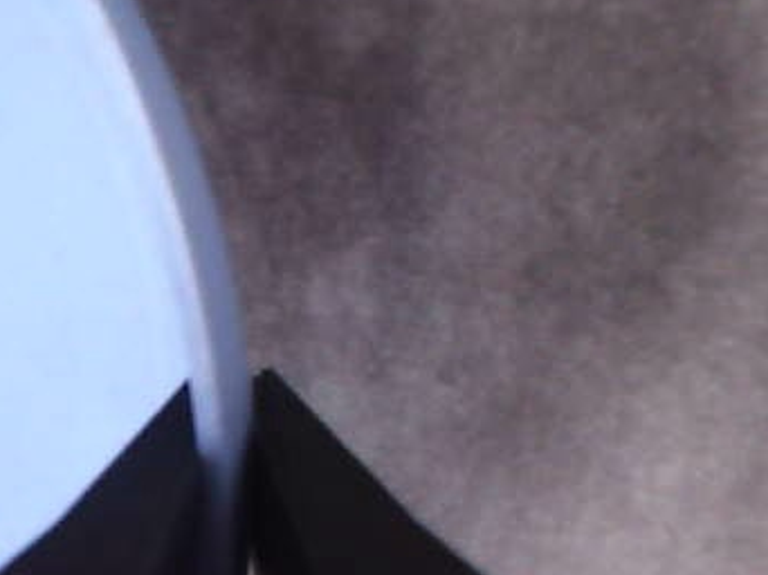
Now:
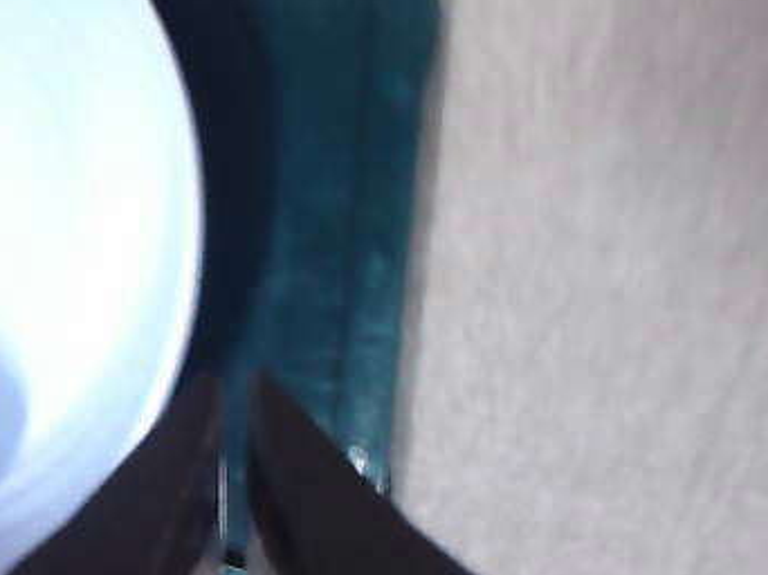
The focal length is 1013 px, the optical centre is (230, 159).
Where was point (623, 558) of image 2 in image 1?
out of view
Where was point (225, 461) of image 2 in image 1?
on the gripper
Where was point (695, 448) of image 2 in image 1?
out of view
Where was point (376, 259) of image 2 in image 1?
out of view
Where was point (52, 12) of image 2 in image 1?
out of view
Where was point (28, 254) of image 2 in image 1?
out of view
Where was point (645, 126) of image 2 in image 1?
out of view
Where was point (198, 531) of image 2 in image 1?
on the gripper
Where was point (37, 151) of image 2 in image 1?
out of view
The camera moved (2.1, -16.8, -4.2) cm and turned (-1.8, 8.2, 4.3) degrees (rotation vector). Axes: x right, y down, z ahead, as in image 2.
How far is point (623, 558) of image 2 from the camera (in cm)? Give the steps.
In image 1: out of view, so can't triangulate
Depth ≈ 21.5 cm
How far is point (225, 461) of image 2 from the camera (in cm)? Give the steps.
In image 1: it moves with the camera, so can't triangulate
Depth ≈ 10.4 cm
